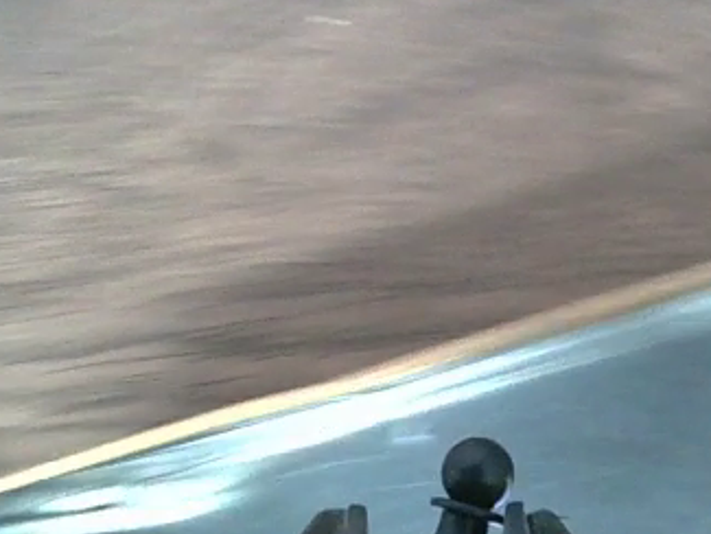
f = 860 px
pixel x=657, y=20 ↔ pixel x=337, y=252 distance (cm)	8.6
pixel x=657, y=20 depth estimate (cm)	17.5
pixel x=259, y=163 ↔ pixel x=71, y=117 distance (cm)	6.1
camera-to-pixel x=259, y=163 distance (cm)	20.7
pixel x=337, y=252 vs pixel x=71, y=117 farther	pixel x=71, y=117
